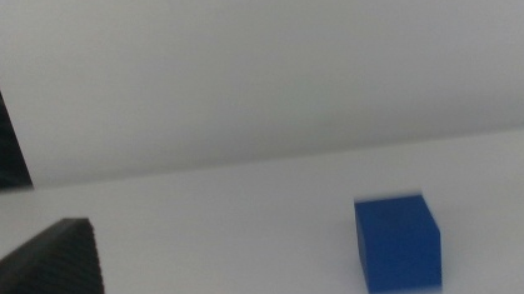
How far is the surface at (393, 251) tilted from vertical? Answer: About 1 deg
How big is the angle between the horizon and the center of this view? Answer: About 26 deg
